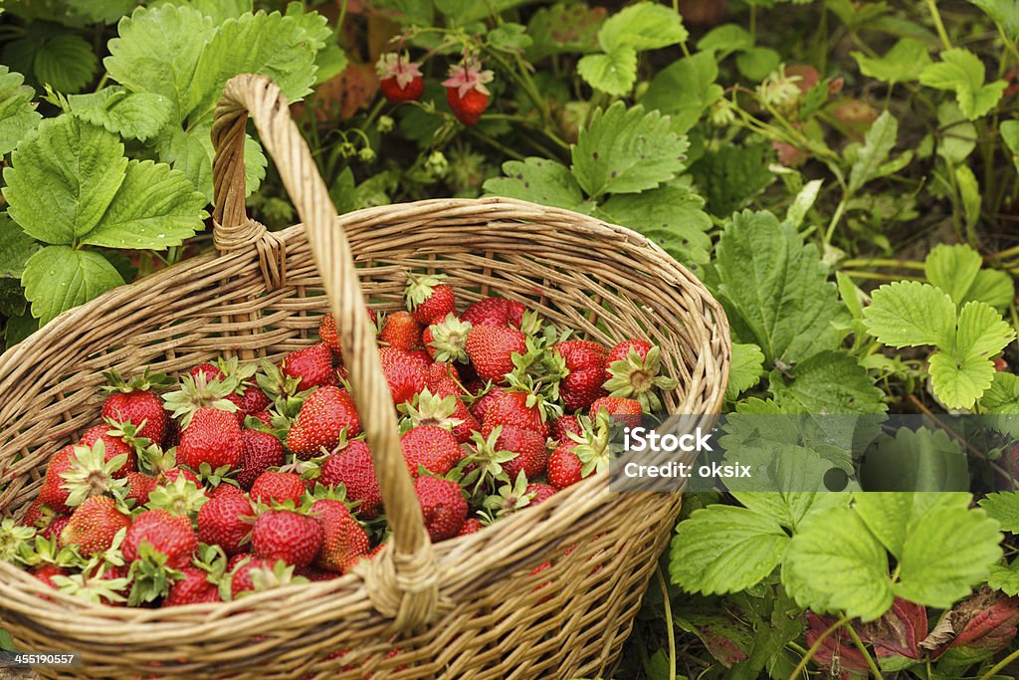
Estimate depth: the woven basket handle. 510 mm.
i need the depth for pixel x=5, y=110 686 mm.
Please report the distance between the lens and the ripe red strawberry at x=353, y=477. 609 mm.
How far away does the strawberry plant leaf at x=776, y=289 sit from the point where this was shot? 746 mm.
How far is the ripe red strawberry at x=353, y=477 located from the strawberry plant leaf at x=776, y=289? 254 mm.
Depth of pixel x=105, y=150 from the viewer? 671 mm.
